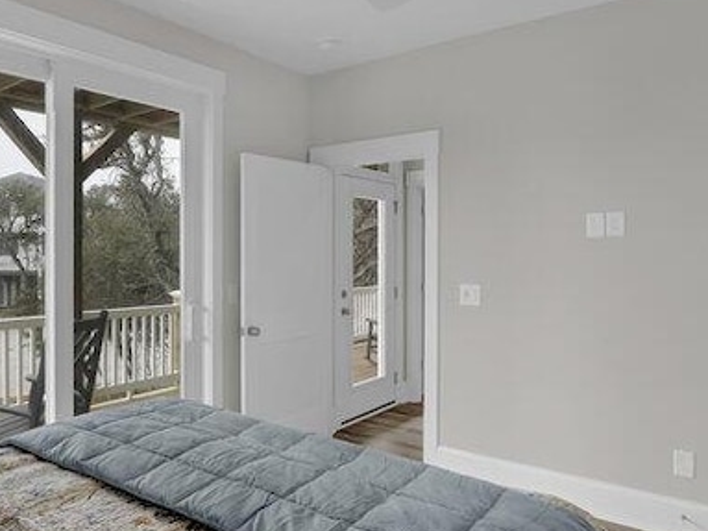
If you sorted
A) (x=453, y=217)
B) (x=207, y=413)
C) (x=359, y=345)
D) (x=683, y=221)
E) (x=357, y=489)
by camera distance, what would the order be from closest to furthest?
1. (x=357, y=489)
2. (x=207, y=413)
3. (x=683, y=221)
4. (x=453, y=217)
5. (x=359, y=345)

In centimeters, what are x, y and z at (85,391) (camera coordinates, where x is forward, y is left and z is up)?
(279, 134, -63)

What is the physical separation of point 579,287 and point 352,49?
195cm

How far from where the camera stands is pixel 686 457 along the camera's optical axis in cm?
300

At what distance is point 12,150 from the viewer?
8.20ft

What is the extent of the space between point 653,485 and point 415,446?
4.91ft

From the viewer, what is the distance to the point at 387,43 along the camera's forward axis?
3620 mm

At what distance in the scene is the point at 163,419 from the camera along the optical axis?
1921 mm

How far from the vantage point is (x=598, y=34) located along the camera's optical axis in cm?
319

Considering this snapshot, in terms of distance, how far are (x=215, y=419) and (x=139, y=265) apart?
4.64ft

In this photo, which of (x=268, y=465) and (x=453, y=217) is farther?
(x=453, y=217)

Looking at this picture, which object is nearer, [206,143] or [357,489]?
[357,489]

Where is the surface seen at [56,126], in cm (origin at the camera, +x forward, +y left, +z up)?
(261, 142, 66)

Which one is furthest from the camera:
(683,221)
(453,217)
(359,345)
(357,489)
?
(359,345)

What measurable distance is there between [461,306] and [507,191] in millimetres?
725

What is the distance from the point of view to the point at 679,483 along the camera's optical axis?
3026mm

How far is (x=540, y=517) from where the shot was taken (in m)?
1.36

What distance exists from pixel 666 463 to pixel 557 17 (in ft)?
7.68

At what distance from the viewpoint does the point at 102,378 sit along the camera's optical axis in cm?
289

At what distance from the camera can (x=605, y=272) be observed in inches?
126

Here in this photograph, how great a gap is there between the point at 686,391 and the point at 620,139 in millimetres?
1263

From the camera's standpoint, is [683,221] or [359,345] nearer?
[683,221]

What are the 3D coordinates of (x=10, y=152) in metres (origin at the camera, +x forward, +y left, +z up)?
(2.49, 1.58, 0.52)
